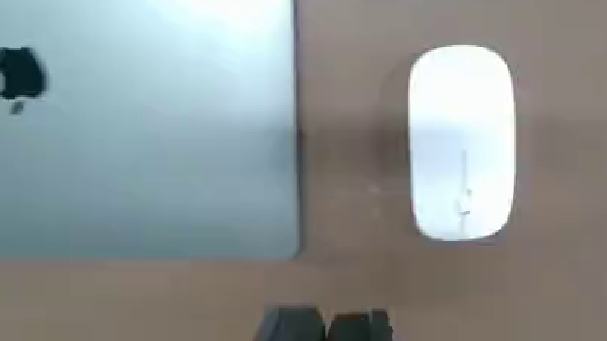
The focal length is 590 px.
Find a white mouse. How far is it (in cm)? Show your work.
Pixel: (460, 85)
Endpoints: (462, 46), (462, 240)
Apparent span = 240 − 46 = 194 px
Physical span ≈ 11.2 cm
Distance from the camera = focal length × physical span / apparent span = 590 × 11.2 / 194 = 34.1 cm
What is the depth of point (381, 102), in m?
0.338
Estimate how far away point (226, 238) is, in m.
0.347
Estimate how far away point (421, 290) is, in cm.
36.0
